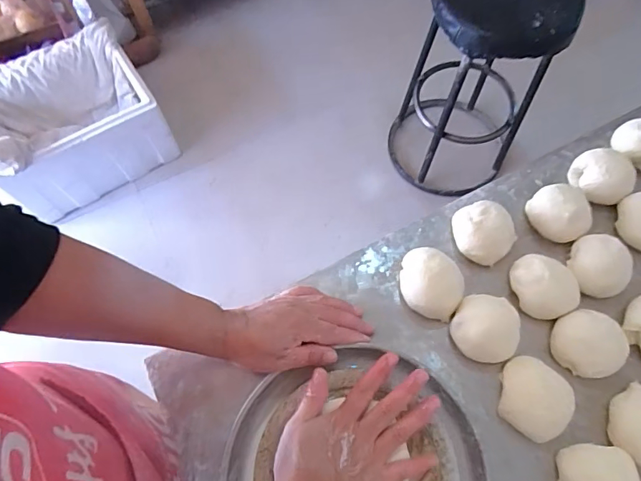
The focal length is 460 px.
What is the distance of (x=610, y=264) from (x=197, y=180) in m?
1.273

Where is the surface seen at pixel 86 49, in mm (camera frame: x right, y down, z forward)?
(-678, -553, 1331)

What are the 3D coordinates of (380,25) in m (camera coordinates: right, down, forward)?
(0.265, -0.948, 2.024)

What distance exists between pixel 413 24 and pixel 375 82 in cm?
41.7

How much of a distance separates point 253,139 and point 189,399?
50.64 inches

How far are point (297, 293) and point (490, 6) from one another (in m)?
0.871

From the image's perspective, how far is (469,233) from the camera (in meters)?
0.506

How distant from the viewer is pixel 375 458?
406 mm

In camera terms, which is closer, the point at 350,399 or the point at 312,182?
the point at 350,399

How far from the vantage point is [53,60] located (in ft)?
4.332

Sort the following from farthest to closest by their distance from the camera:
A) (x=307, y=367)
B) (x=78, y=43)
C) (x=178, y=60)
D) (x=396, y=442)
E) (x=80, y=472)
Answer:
(x=178, y=60)
(x=78, y=43)
(x=307, y=367)
(x=396, y=442)
(x=80, y=472)

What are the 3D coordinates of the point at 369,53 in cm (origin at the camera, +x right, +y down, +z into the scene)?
(20.5, -78.0, 192.2)

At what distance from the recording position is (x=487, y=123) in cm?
154.8

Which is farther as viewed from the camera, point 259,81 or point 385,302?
point 259,81

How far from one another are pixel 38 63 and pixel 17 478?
1.400 m

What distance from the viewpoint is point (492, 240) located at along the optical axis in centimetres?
49.3

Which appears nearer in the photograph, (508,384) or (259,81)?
(508,384)

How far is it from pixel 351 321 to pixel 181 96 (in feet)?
5.541

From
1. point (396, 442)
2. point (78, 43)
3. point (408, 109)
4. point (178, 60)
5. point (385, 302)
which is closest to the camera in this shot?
point (396, 442)

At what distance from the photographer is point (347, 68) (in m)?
1.836

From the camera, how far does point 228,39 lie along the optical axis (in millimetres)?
1803

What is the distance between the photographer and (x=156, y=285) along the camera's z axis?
0.411 metres

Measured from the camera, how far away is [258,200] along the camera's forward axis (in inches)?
62.50
